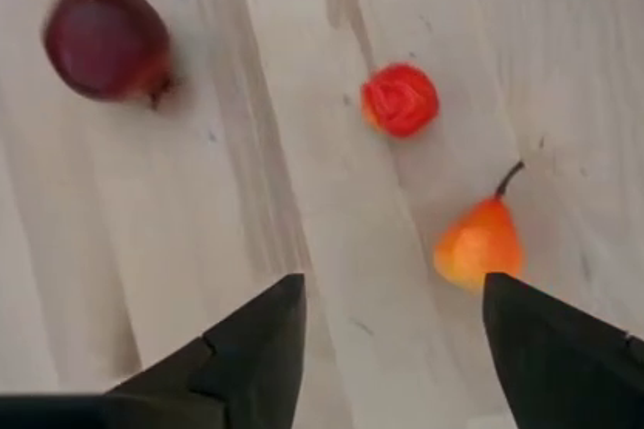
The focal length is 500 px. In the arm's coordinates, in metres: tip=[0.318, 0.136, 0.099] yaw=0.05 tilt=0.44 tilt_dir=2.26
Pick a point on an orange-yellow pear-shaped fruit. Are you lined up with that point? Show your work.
Orange-yellow pear-shaped fruit: at (477, 250)
Where the gripper would land: (433, 254)
Gap right in the image ≈ 0.016 m
Gap up in the image ≈ 0.003 m
Image right, in the arm's axes = (cos(yaw), sin(yaw)) = (cos(0.05), sin(0.05)) = (0.999, 0.050)
Image up, in the arm's axes = (-sin(yaw), cos(yaw)) = (-0.050, 0.999)
Move = gap right * image right + gap up * image up = 0.016 * (0.999, 0.050) + 0.003 * (-0.050, 0.999) = (0.016, 0.004) m
Target = tip + move = (0.318, 0.136) + (0.016, 0.004) = (0.334, 0.140) m
Distance to move = sqrt(0.016^2 + 0.004^2) = 0.016 m
Lined up (within 0.02 m)? 0.016 < 0.02, so yes
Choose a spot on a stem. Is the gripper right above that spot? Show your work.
Stem: at (519, 165)
Where the gripper would land: (433, 254)
Gap right in the image ≈ 0.032 m
Gap up in the image ≈ 0.035 m
Image right, in the arm's axes = (cos(yaw), sin(yaw)) = (cos(0.05), sin(0.05)) = (0.999, 0.050)
Image up, in the arm's axes = (-sin(yaw), cos(yaw)) = (-0.050, 0.999)
Move = gap right * image right + gap up * image up = 0.032 * (0.999, 0.050) + 0.035 * (-0.050, 0.999) = (0.030, 0.037) m
Target = tip + move = (0.318, 0.136) + (0.030, 0.037) = (0.348, 0.173) m
Distance to move = sqrt(0.030^2 + 0.037^2) = 0.048 m
Lined up (within 0.02 m)? 0.048 >= 0.02, so no
